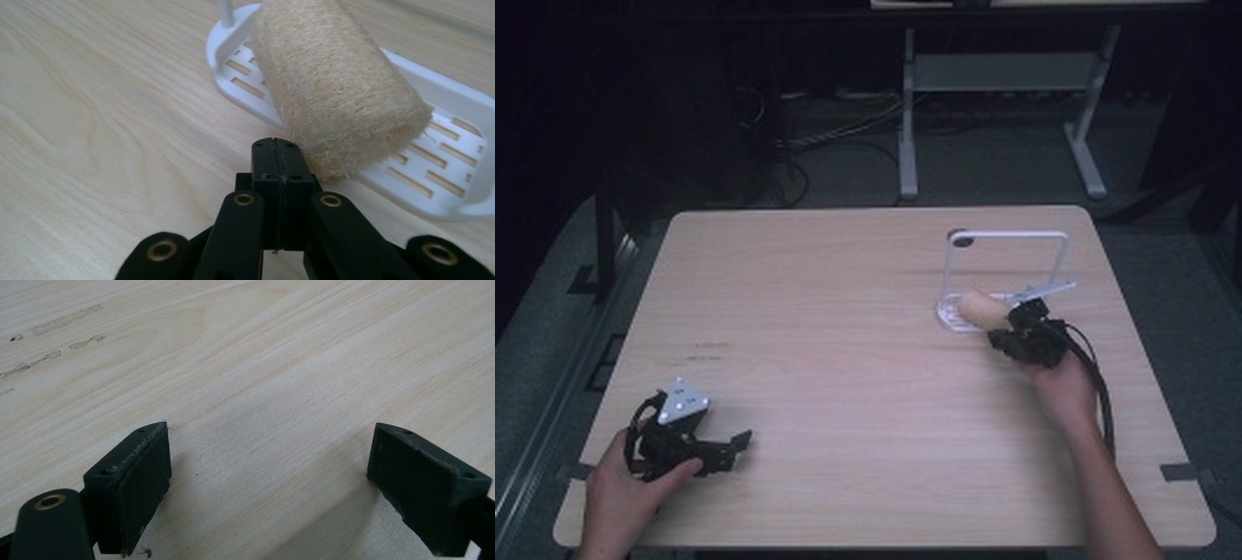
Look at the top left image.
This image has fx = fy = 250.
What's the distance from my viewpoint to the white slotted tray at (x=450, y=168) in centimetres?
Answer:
12.1
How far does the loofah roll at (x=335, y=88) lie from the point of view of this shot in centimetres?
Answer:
9.3
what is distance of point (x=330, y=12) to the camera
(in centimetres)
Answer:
9.9
